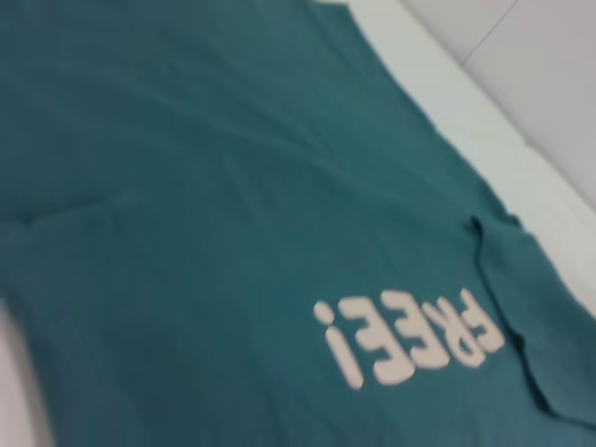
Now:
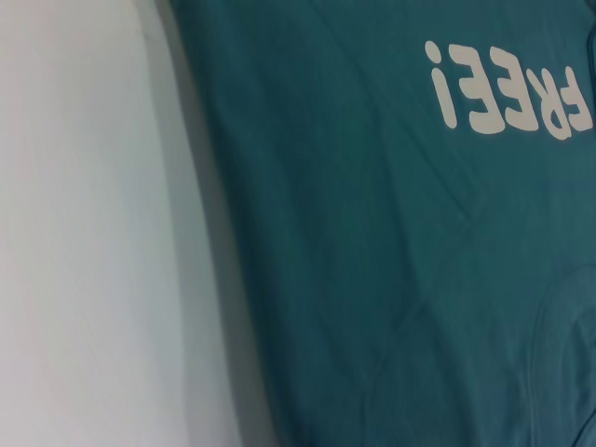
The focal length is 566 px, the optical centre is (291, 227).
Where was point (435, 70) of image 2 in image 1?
[329, 330]
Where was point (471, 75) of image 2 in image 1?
[368, 325]
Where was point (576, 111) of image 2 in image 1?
[484, 331]
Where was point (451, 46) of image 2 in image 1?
[342, 301]
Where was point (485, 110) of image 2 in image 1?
[390, 357]
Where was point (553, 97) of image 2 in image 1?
[456, 323]
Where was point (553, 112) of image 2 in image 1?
[460, 338]
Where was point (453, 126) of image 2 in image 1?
[360, 384]
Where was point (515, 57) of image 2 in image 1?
[408, 293]
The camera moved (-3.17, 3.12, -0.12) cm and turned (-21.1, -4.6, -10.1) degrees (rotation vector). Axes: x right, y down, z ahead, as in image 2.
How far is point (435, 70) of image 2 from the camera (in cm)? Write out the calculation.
In image 1: (329, 330)
Lens distortion: small
With the camera's turn undone = (329, 330) rotated by (21.1, 4.6, 10.1) degrees = (375, 129)
Disparity in x = 375 - 435 = -60 px
Pixels from centre = 375 - 291 = 84 px
Depth = (focal length · move right - pixels from centre · move ahead) / disparity = (566 · (-3.17) - 84 · (-0.12)) / (-60) = (-1794.22 - (-10.08)) / (-60) = -1784.14 / (-60) = 29.7 cm
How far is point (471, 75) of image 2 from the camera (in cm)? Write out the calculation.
In image 1: (368, 325)
Lens distortion: small
With the camera's turn undone = (368, 325) rotated by (21.1, 4.6, 10.1) degrees = (415, 131)
Disparity in x = 415 - 471 = -56 px
Pixels from centre = 415 - 291 = 124 px
Depth = (focal length · move right - pixels from centre · move ahead) / disparity = (566 · (-3.17) - 124 · (-0.12)) / (-56) = (-1794.22 - (-14.88)) / (-56) = -1779.34 / (-56) = 31.8 cm
